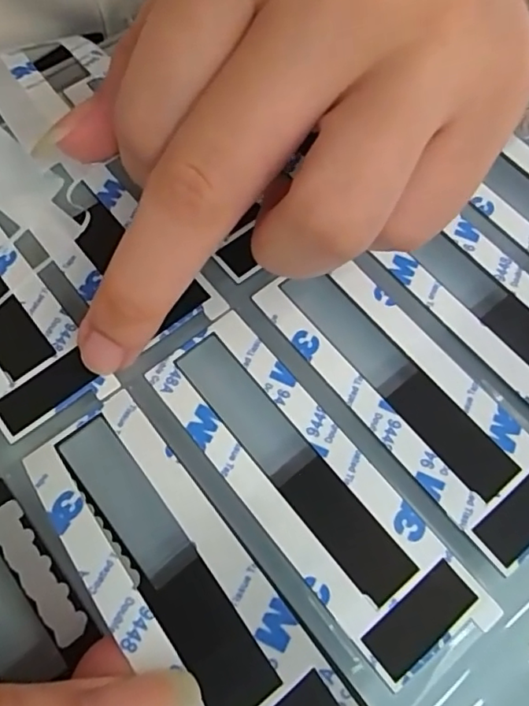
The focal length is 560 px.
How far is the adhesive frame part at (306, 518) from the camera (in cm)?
12.5
